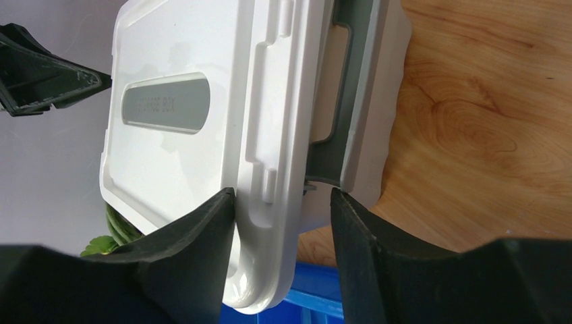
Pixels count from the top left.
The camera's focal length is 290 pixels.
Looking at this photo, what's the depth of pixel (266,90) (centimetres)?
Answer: I'd say 13.4 centimetres.
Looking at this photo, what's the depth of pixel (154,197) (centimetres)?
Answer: I'd say 22.2 centimetres.
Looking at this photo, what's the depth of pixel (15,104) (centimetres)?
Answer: I'd say 28.9 centimetres.
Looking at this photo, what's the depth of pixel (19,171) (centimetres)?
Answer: I'd say 52.3 centimetres.
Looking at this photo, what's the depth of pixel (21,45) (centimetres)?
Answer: I'd say 31.3 centimetres.
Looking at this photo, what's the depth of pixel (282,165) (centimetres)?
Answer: I'd say 12.6 centimetres.
